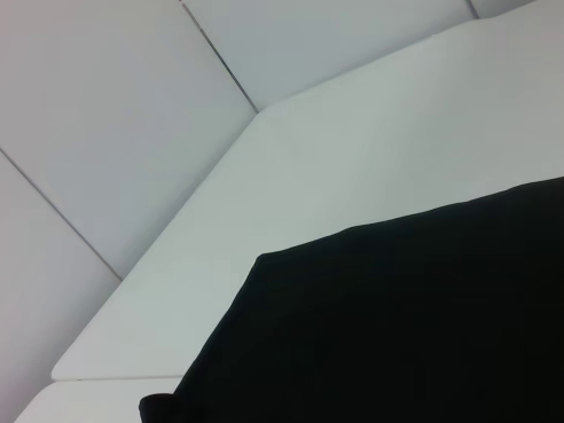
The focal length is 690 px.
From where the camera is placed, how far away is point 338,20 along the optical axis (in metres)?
1.038

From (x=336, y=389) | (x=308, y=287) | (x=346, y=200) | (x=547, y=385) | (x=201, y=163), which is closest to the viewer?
(x=547, y=385)

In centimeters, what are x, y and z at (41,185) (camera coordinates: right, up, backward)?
(-32.2, 3.5, -93.5)

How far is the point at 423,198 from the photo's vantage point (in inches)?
25.45

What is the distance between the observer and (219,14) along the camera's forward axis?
1.128 m

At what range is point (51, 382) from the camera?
0.905 metres

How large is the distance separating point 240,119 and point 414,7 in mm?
364

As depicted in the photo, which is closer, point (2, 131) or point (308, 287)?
point (308, 287)

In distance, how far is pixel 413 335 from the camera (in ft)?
1.605

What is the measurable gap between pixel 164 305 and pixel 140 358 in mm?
87

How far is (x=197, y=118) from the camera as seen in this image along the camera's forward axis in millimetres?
1137

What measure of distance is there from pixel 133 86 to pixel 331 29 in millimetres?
310

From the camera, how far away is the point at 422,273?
0.538 metres

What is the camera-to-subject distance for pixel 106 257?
98.9 centimetres

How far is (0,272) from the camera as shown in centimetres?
88.0

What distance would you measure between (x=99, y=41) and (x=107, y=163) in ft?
0.584

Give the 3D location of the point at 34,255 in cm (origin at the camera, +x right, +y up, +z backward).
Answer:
(-32.6, -5.8, -91.6)

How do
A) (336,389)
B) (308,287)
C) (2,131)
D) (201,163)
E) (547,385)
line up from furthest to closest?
(201,163), (2,131), (308,287), (336,389), (547,385)

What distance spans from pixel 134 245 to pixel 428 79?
0.477m

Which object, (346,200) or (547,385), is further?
(346,200)

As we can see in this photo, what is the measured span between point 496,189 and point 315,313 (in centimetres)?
18.4

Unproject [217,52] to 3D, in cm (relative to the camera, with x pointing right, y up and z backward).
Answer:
(-10.9, 26.8, -118.1)

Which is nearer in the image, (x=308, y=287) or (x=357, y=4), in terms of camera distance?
(x=308, y=287)
